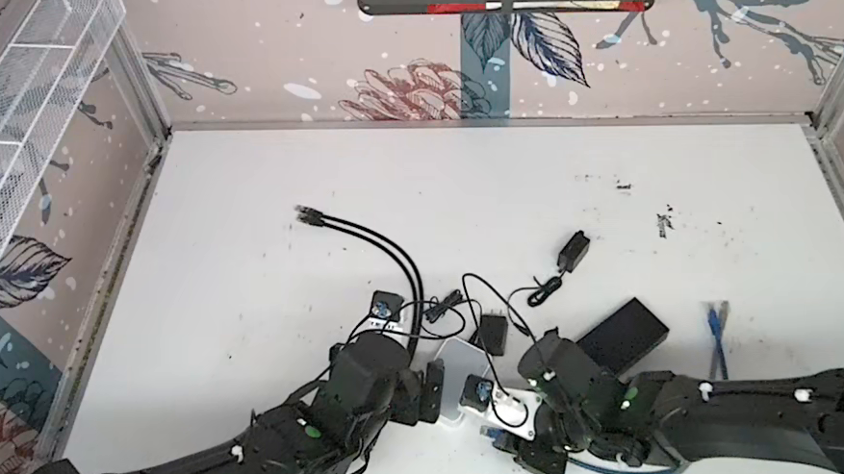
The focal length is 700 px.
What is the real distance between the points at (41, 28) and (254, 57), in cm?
34.6
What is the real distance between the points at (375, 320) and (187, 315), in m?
0.388
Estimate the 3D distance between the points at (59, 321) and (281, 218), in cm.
33.9
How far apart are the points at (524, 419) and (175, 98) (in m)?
0.860
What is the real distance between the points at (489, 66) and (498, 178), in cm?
19.9
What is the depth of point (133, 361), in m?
0.947
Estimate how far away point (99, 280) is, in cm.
109.9
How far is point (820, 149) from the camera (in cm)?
124.9
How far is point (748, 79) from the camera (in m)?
1.237
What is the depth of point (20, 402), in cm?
89.8
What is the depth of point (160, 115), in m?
1.258
